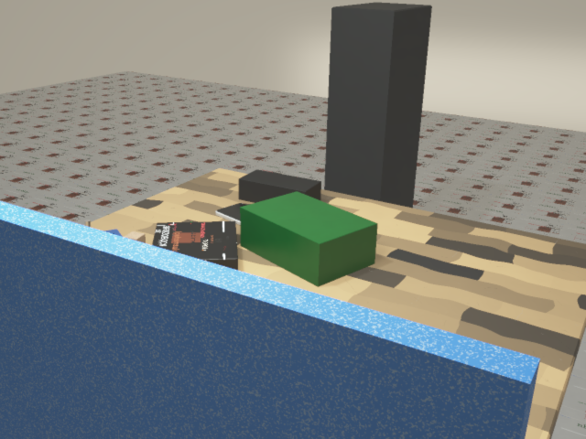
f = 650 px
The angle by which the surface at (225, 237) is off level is 0 deg.
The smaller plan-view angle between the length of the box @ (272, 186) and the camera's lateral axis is 28 deg.
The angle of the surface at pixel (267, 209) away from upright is 90 deg.
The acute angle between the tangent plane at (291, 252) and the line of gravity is 0 deg.
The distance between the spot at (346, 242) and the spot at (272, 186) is 0.319 meters.
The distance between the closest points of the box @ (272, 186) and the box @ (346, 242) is 0.076 meters.
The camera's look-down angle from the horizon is 22 deg.
